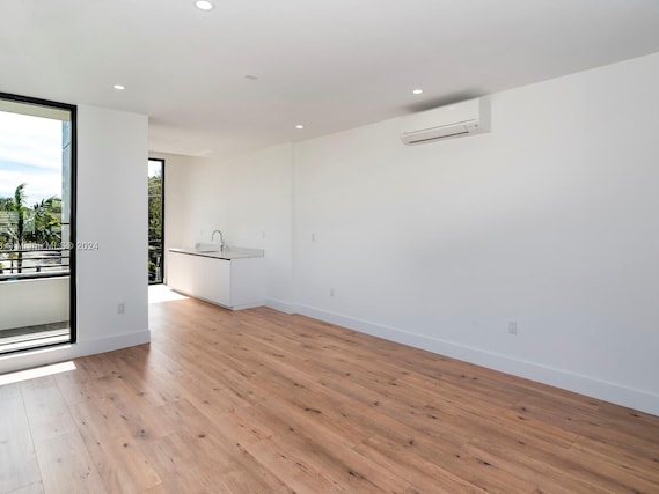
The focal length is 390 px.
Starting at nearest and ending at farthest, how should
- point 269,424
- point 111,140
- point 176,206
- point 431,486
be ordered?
point 431,486 → point 269,424 → point 111,140 → point 176,206

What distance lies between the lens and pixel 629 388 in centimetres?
302

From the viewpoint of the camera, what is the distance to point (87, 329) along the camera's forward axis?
4.05 meters

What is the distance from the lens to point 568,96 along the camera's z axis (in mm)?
3255

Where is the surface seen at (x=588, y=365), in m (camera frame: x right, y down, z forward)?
(2.12, 0.96, 3.20)

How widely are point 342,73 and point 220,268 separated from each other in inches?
157

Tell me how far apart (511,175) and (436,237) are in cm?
97

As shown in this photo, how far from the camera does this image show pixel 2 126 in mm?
3622

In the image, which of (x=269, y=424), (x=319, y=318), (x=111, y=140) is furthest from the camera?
(x=319, y=318)

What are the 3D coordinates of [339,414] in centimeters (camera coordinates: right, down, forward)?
(7, 124, 285)

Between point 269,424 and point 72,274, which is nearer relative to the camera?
point 269,424

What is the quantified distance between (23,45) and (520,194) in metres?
4.05

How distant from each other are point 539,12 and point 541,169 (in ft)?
4.90

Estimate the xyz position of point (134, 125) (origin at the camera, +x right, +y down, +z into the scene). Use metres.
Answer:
(-2.18, -1.36, 4.28)

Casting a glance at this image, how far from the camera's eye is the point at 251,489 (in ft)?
6.64

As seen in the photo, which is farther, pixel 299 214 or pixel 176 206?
pixel 176 206

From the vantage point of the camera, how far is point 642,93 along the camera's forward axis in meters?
2.93

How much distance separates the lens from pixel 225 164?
23.9ft

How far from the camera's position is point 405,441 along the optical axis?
251 centimetres

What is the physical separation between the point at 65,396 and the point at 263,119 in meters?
3.35

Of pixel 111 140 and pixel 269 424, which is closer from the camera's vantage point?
pixel 269 424

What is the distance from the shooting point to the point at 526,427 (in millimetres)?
2716

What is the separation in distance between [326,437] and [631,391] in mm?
2384
